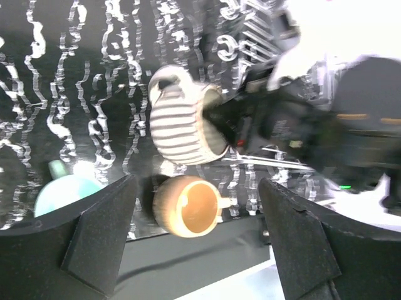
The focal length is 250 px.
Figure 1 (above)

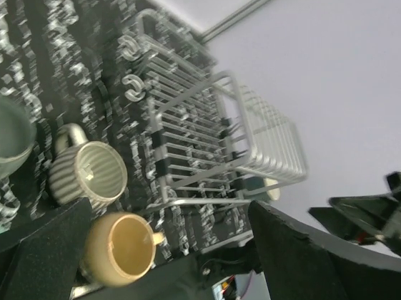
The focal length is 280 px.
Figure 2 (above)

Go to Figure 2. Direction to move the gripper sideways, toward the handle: left.
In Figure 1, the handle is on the left.
